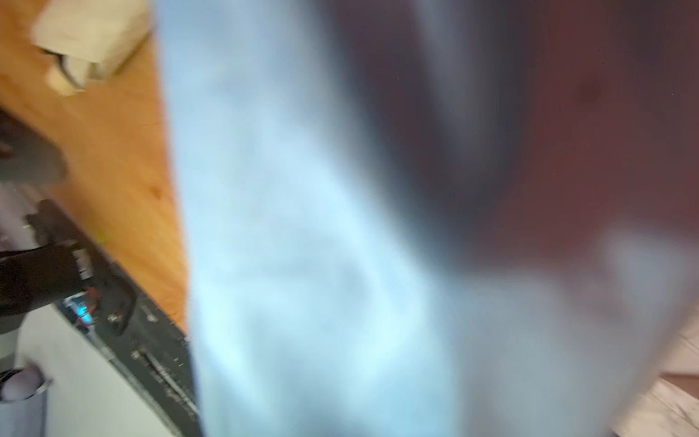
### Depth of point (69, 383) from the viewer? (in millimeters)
Approximately 484 millimetres

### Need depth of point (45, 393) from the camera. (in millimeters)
Approximately 518 millimetres

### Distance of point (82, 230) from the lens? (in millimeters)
Approximately 401 millimetres

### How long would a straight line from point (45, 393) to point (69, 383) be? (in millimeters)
Approximately 82 millimetres

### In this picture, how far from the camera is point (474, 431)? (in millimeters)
Approximately 132 millimetres

